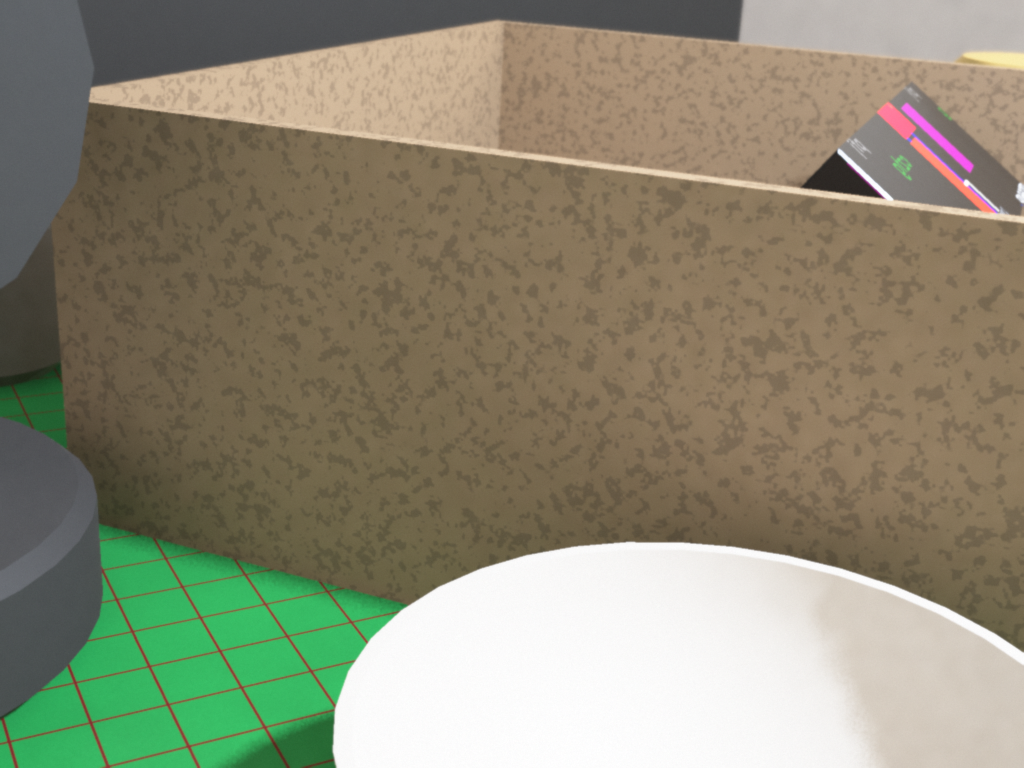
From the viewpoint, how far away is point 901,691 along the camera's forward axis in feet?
0.875

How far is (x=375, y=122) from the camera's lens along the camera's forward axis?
0.497 m

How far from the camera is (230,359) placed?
0.342 meters

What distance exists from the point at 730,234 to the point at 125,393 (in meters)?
0.174

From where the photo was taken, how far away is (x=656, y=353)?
296 millimetres

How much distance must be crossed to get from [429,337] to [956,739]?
0.146 m

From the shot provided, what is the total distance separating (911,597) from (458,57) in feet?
1.164

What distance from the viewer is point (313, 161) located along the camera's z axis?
31.4cm

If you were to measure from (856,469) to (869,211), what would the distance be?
57mm

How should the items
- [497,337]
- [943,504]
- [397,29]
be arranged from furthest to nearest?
[397,29], [497,337], [943,504]

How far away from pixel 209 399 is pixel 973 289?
7.59 inches

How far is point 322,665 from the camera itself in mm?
315

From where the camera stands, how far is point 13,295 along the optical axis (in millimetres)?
458

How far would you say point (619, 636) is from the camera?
282 millimetres

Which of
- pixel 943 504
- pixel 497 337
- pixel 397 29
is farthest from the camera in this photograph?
pixel 397 29

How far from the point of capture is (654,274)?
29.0 cm

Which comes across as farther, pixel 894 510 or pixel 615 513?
pixel 615 513

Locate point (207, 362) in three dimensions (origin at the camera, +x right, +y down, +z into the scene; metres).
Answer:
(-0.080, -0.006, 0.345)

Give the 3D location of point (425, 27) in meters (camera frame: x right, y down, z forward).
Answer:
(-0.056, -0.231, 0.856)

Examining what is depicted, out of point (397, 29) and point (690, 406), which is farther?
point (397, 29)

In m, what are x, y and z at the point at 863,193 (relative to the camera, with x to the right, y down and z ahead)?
(0.096, -0.052, 0.359)

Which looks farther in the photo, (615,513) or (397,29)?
(397,29)

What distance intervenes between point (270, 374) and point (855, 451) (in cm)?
14.7
